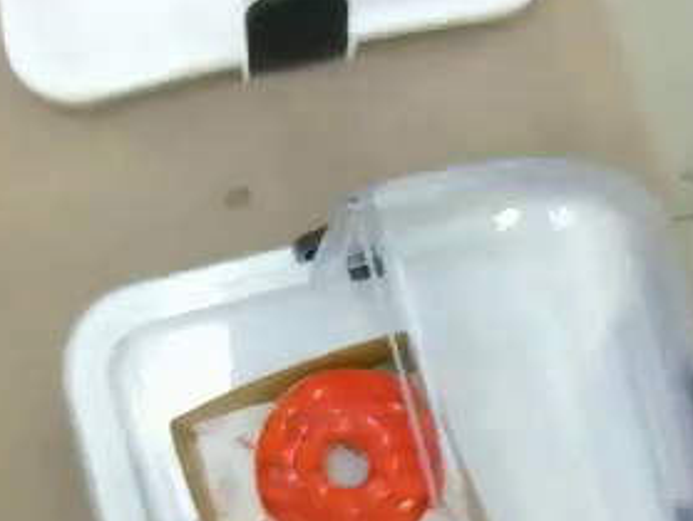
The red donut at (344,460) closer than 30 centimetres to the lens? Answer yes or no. No
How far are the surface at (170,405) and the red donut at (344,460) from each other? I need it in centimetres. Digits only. 9.3
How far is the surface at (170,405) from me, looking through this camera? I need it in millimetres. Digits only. 447
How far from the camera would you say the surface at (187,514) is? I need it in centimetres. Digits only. 43.7
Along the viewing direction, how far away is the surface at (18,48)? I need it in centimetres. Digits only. 46.7
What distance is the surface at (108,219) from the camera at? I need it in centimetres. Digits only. 47.8
